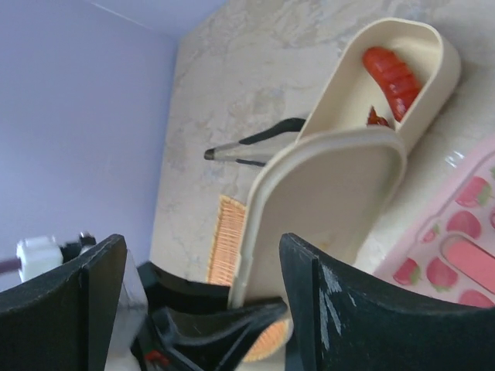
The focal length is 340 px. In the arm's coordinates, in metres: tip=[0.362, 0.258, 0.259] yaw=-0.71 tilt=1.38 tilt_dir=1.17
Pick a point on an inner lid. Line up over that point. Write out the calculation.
Inner lid: at (329, 202)
Spot straight below the gripper: (428, 278)
Gap right in the picture ~ 0.002 m
Gap up in the picture ~ 0.040 m
Picture right, in the arm's axes = (cos(yaw), sin(yaw)) = (cos(-0.71), sin(-0.71)) = (0.758, -0.652)
Picture up, in the arm's axes = (-sin(yaw), cos(yaw)) = (0.652, 0.758)
Move = gap right * picture right + gap up * picture up = 0.002 * (0.758, -0.652) + 0.040 * (0.652, 0.758) = (0.028, 0.029) m
Target = tip + move = (0.362, 0.258) + (0.028, 0.029) = (0.390, 0.287) m
Length of the move = sqrt(0.028**2 + 0.029**2) = 0.040 m
Lined up to begin with (within 0.02 m)? 0.040 >= 0.02, so no
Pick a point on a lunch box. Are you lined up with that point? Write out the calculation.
Lunch box: at (430, 85)
Spot straight below the gripper: (428, 278)
Gap right in the picture ~ 0.038 m
Gap up in the picture ~ 0.146 m
Picture right, in the arm's axes = (cos(yaw), sin(yaw)) = (cos(-0.71), sin(-0.71)) = (0.758, -0.652)
Picture up, in the arm's axes = (-sin(yaw), cos(yaw)) = (0.652, 0.758)
Move = gap right * picture right + gap up * picture up = 0.038 * (0.758, -0.652) + 0.146 * (0.652, 0.758) = (0.124, 0.086) m
Target = tip + move = (0.362, 0.258) + (0.124, 0.086) = (0.486, 0.344) m
Length of the move = sqrt(0.124**2 + 0.086**2) = 0.151 m
Lined up (within 0.02 m)? 0.151 >= 0.02, so no
